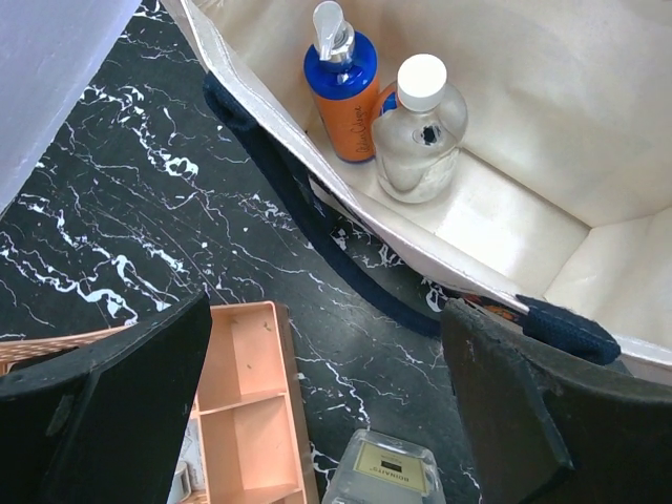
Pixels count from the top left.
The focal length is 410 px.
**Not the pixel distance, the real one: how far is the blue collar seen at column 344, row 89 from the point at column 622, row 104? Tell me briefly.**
About 18.2 cm.

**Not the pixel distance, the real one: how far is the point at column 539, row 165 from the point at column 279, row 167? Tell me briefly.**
About 25.3 cm.

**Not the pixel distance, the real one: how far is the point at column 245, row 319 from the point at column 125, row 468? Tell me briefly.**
About 33.2 cm.

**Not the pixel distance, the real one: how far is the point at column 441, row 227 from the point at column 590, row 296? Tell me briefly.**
About 14.1 cm.

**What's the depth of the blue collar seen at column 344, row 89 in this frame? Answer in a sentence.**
It's roughly 30.2 cm from the lens.

